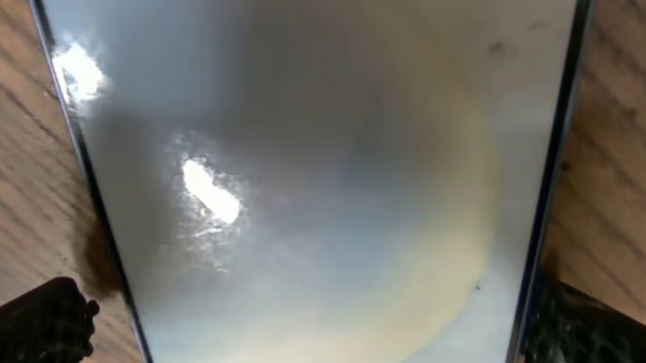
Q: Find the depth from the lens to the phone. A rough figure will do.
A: About 64 mm
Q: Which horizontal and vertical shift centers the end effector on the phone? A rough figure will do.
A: Right by 1 mm, then up by 57 mm
